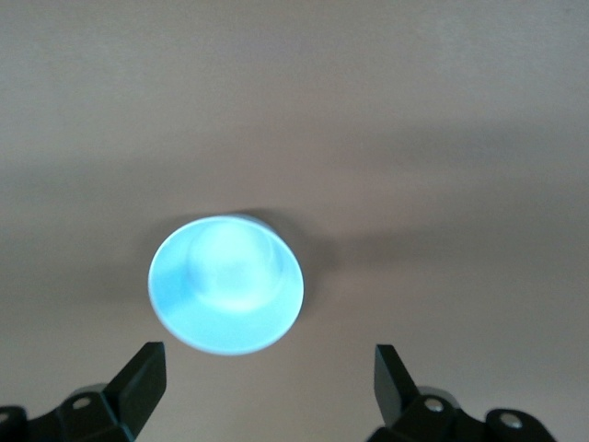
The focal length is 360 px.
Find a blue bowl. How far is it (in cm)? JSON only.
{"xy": [225, 281], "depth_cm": 32.1}
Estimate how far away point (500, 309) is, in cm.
34.2
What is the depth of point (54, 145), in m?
0.281
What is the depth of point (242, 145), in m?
0.286
